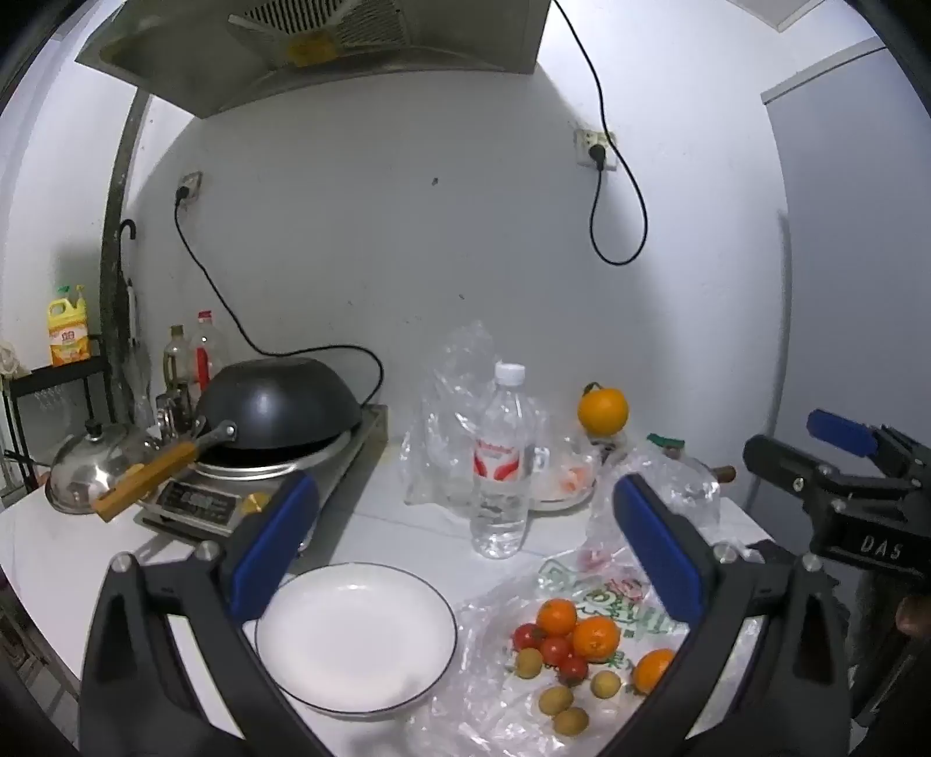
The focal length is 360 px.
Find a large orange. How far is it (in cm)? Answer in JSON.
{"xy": [603, 410], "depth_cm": 59.8}
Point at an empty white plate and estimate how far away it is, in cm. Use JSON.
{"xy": [355, 633], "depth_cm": 25.3}
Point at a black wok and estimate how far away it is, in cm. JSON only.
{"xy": [279, 402], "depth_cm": 46.3}
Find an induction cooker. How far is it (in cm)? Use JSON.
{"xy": [231, 495], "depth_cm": 34.2}
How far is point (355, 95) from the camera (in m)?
0.595
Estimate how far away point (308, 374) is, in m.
0.529
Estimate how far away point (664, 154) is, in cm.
59.5
